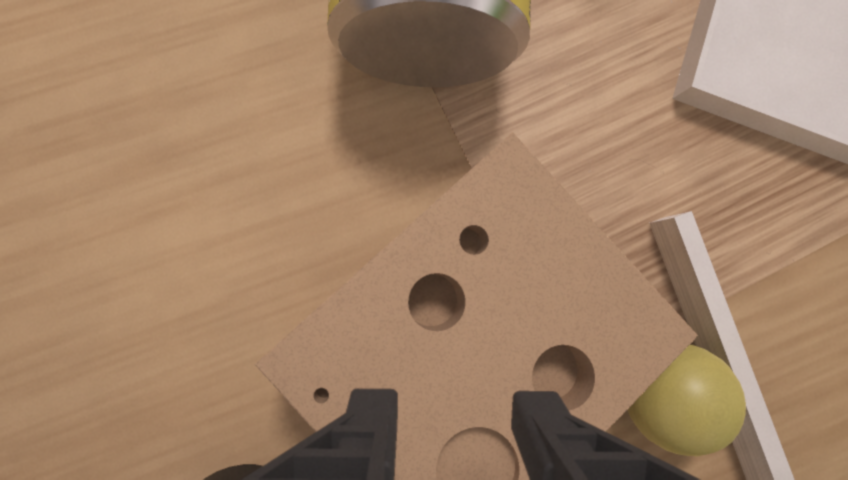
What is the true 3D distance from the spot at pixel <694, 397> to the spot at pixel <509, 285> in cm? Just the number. 8.2
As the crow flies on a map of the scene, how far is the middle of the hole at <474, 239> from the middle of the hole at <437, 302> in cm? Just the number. 2.4
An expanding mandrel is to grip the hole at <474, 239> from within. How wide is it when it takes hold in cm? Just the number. 1.0
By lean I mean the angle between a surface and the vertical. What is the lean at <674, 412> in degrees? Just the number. 52
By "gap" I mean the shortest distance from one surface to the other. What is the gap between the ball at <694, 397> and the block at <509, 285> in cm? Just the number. 0.7
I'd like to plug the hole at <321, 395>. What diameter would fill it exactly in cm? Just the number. 0.5
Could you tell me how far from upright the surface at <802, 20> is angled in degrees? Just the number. 90
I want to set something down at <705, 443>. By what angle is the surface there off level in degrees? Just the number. 36
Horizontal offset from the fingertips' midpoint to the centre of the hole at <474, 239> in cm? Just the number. 4.3
